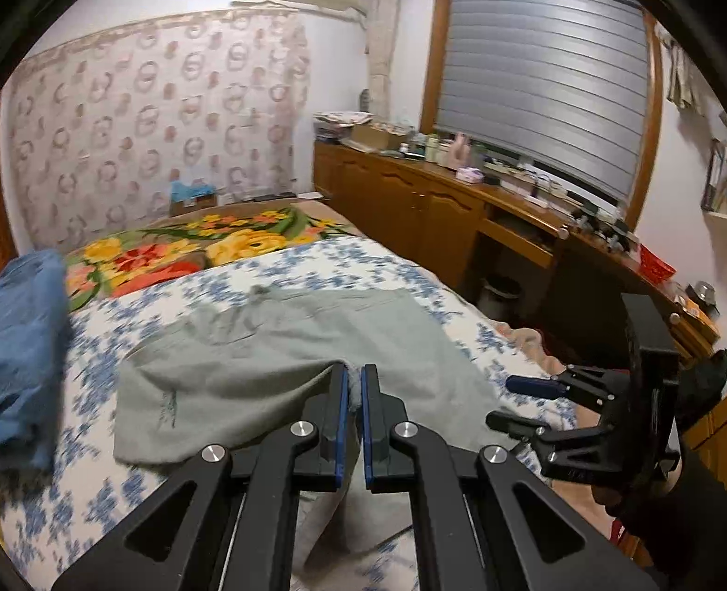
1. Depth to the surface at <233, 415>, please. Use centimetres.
The surface at <233, 415> sits about 21.2 cm away.
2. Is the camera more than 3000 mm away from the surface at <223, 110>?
no
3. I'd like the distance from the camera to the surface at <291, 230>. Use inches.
The camera is 45.6 in from the surface at <291, 230>.
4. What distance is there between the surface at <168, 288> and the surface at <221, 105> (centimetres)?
Around 184.7 cm.
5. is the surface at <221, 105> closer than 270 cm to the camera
yes
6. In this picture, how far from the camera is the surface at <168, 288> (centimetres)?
The depth is 33.9 cm.
